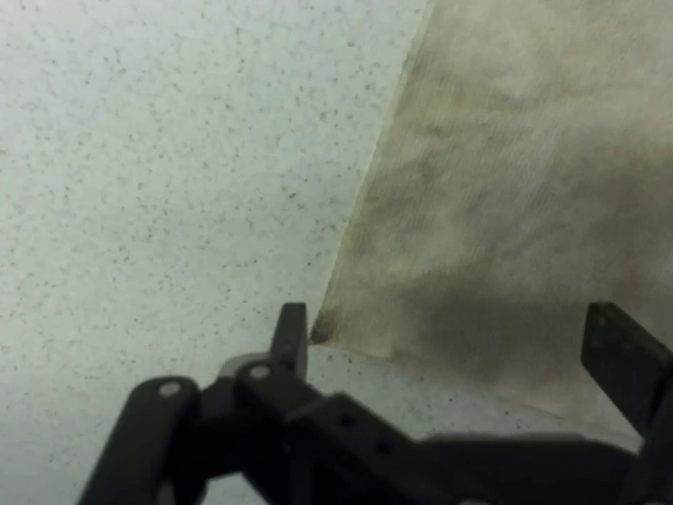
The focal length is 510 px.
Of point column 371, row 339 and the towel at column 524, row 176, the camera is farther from point column 371, row 339.
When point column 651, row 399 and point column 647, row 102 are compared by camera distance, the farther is point column 647, row 102.
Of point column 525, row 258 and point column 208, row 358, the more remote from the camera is point column 208, row 358.
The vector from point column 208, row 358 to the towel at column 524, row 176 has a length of 16.8 cm.
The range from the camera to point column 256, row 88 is 20.0 cm.
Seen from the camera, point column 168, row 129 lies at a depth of 20.9 cm.
